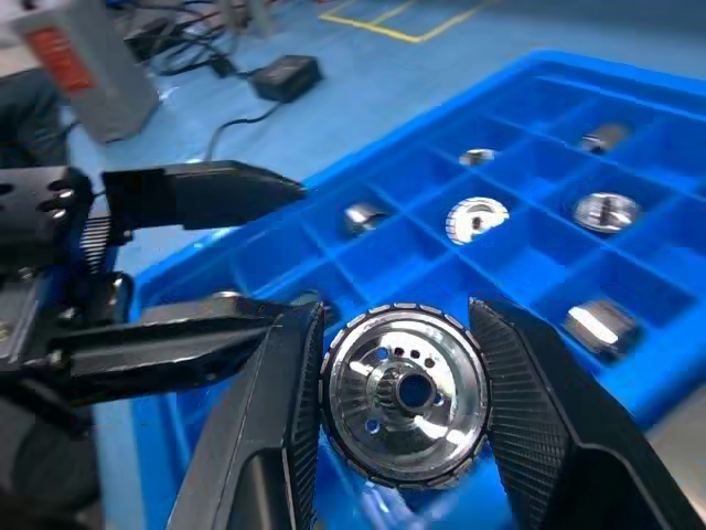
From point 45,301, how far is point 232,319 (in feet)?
0.16

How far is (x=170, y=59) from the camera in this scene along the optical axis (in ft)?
2.48

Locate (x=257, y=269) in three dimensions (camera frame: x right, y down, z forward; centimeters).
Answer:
(-6.0, 0.4, 29.6)

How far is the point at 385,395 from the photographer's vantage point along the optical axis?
0.293 feet

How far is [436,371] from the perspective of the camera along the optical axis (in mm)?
92

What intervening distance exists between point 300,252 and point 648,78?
0.799 ft

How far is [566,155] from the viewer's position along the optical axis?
0.28 m

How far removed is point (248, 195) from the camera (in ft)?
0.58

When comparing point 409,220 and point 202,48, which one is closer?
point 409,220

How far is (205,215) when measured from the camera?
0.585ft

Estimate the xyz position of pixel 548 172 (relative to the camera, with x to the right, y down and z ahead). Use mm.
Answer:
(137, -62, 292)

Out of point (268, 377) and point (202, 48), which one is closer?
point (268, 377)

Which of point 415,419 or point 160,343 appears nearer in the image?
point 415,419

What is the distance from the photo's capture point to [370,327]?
96 millimetres

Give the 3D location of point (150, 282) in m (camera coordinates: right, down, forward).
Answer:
(-0.123, 0.011, 0.272)

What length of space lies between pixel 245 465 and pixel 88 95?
2.094 ft

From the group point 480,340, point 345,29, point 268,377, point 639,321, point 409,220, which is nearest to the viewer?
point 268,377

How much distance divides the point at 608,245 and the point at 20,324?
0.24 metres

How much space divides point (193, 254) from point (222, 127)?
30.3cm

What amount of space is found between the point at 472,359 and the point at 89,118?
25.49 inches

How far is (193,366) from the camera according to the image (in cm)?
11.1

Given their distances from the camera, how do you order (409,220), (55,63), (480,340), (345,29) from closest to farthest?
(480,340) → (409,220) → (55,63) → (345,29)

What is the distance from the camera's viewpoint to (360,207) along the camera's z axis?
0.30 meters
